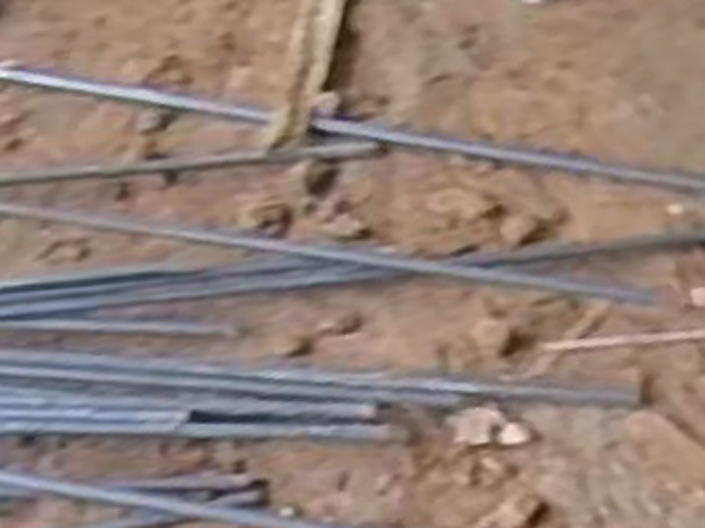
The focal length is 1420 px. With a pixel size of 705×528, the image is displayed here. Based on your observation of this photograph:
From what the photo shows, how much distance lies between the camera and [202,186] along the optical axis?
0.74m

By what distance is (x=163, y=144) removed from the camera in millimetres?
762

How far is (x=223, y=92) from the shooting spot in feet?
2.55

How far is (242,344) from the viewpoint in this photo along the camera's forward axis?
2.223ft

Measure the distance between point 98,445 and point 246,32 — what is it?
0.27 meters

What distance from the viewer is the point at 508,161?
29.10 inches

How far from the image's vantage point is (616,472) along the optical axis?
0.63m

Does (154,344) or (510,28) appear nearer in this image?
(154,344)

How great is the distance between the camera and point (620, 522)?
617mm

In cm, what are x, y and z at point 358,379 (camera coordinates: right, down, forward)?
(0.3, 5.3, 65.6)

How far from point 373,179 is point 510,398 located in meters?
0.15

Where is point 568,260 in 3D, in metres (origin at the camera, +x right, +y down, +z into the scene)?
(0.106, -0.002, 0.700)

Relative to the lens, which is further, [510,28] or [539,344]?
[510,28]

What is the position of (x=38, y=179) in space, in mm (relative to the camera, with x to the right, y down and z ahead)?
(-168, -45, 756)

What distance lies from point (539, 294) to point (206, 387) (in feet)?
0.54

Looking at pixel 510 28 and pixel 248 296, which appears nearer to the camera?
pixel 248 296

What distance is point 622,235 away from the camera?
699mm

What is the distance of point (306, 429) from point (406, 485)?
2.00 inches

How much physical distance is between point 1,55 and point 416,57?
0.798ft

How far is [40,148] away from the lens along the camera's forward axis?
0.77 metres

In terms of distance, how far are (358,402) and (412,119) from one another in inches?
7.08
